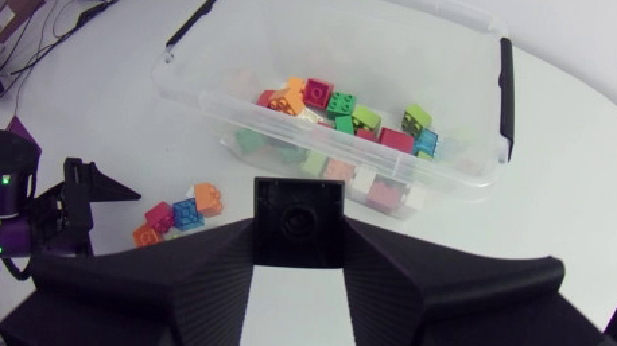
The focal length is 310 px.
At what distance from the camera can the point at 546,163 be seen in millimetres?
340

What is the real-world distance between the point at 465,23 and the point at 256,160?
0.883ft

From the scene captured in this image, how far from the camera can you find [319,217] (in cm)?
10.3

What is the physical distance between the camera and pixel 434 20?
252mm

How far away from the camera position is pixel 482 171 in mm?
180

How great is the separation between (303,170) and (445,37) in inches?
7.80

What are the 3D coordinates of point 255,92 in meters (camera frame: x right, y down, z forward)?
(-0.068, -0.103, 0.379)

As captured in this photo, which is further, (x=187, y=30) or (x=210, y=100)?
(x=187, y=30)

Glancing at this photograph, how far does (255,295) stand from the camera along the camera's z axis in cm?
31.7

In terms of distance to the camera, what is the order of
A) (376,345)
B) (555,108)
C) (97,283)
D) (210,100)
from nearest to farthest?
1. (97,283)
2. (376,345)
3. (210,100)
4. (555,108)

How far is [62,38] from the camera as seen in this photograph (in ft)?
1.926

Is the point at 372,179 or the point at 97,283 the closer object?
the point at 97,283

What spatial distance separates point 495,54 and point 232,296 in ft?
0.855

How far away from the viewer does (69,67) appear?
52.8cm

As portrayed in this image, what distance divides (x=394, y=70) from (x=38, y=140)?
0.671m

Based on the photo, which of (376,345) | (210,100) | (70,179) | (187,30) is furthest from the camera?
(70,179)

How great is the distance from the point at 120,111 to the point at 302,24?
345 mm

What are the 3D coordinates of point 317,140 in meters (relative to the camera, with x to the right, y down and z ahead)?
(0.005, -0.020, 0.189)

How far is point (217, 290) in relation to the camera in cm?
6.4

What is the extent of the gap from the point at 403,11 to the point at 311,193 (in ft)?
0.800

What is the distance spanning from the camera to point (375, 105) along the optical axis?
0.389 m

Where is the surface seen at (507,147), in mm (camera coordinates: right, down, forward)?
(129, -14, 169)
